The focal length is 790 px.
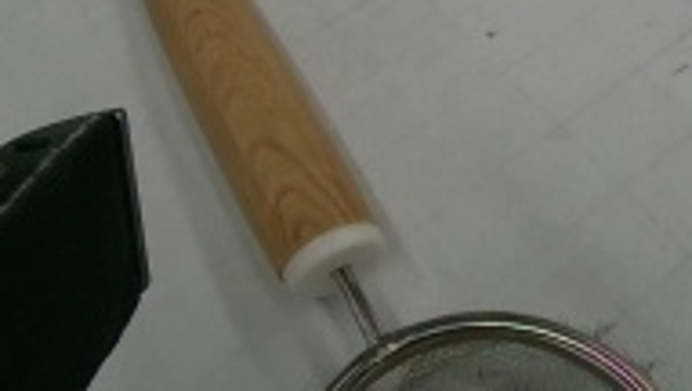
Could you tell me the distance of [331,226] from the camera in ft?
0.48

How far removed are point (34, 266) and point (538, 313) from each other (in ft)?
0.32

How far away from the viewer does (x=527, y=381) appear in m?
0.14

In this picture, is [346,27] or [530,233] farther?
[346,27]

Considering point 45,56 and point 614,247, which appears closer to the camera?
point 614,247

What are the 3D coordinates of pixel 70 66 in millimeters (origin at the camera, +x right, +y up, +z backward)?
(-67, 32, -199)

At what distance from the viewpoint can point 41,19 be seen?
8.22 inches

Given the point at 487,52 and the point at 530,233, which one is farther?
the point at 487,52

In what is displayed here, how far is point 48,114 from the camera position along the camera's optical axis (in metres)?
0.19

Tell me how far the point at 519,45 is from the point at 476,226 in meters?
0.05

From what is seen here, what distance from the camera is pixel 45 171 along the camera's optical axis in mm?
76

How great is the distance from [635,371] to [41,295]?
3.94 inches

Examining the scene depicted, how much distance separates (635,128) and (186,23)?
0.10 m

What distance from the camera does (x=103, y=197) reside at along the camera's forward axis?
8.6 cm

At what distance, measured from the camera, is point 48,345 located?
0.08m

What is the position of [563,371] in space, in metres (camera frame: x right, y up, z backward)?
(0.039, -0.031, -0.142)

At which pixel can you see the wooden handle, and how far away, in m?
(244, 95), 0.161 m

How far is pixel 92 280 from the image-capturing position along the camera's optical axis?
8.4 centimetres
